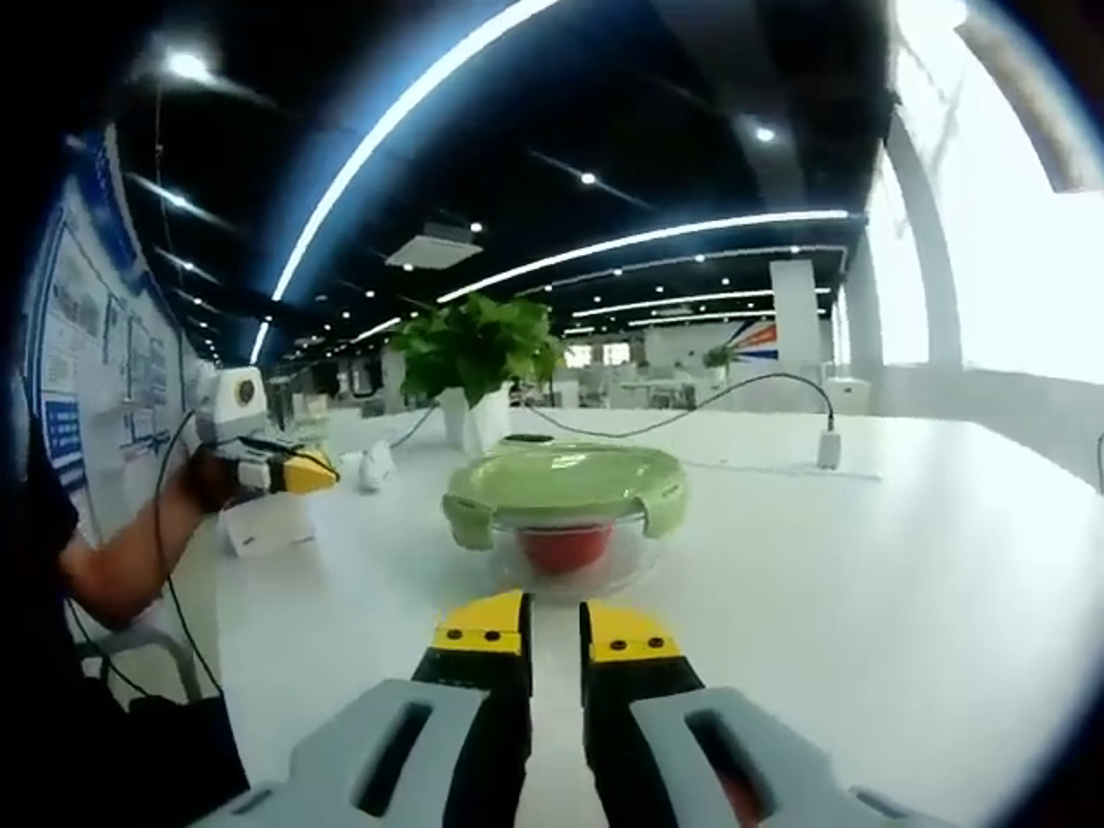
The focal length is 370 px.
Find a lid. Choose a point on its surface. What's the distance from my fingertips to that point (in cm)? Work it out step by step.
Where the fingertips would meet: at (603, 572), depth ≈ 12.8 cm
Lid: at (561, 495), depth ≈ 21.1 cm
Ahead = object depth - fingertip depth = 21.1 - 12.8 = 8.3 cm
Right of the fingertips ≈ -1.8 cm
Down from the fingertips ≈ -1.3 cm
Straight-line distance = sqrt(ahead^2 + right^2 + down^2) = sqrt(8.3^2 + (-1.8)^2 + (-1.3)^2) = 8.6 cm
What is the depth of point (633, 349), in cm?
567.9
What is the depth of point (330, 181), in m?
2.14
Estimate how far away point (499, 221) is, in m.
3.69
